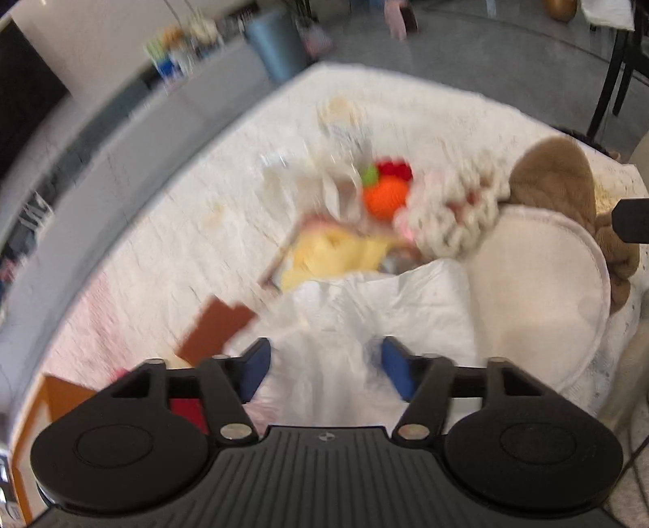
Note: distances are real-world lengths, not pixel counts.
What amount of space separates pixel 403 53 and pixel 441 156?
1.338 m

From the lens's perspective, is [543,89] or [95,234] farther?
[95,234]

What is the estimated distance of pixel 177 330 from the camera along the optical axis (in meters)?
0.266

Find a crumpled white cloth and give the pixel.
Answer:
(364, 309)

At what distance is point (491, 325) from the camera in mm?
172

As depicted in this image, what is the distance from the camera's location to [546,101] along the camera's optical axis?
75.4 cm

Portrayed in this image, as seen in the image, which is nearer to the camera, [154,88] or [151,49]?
[151,49]

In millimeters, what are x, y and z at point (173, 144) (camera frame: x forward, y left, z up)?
(1321, 783, 659)

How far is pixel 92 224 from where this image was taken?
1.218 m

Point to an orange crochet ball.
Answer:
[383,199]

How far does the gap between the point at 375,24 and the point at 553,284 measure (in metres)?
2.094

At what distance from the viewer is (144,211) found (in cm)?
120.4

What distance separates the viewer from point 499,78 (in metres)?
0.880

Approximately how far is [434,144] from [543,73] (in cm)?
123.4

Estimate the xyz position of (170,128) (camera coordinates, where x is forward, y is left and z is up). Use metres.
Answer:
(1.261, 0.781, 0.726)

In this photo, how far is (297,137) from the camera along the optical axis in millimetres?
343

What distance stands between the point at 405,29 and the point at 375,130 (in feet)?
4.912

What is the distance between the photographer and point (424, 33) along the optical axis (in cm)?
123.2

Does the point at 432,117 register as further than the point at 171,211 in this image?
No
